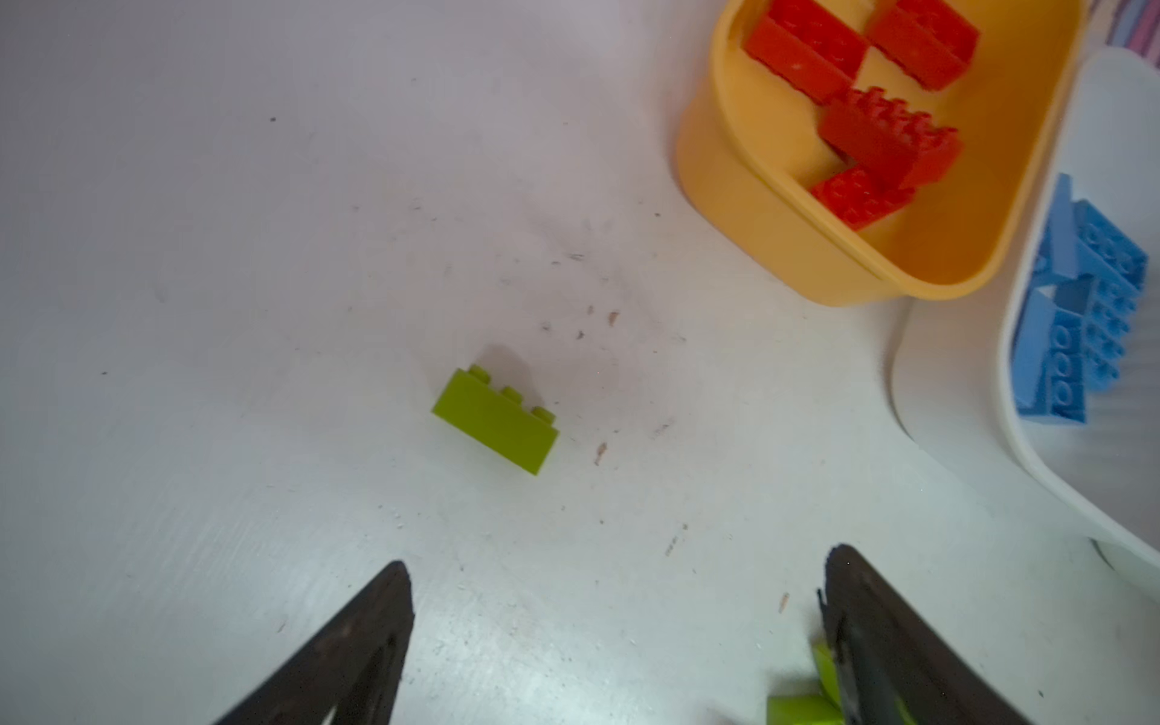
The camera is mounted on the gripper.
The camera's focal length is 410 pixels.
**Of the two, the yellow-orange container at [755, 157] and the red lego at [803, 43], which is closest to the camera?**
Closer: the yellow-orange container

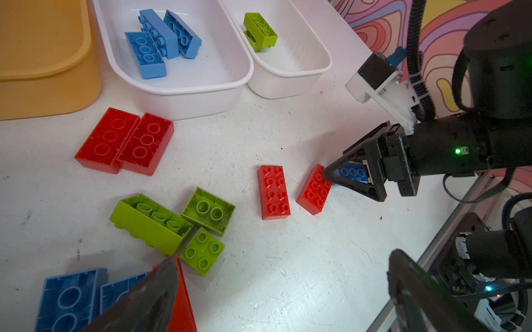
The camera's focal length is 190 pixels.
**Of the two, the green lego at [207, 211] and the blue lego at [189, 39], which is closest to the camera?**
Closer: the green lego

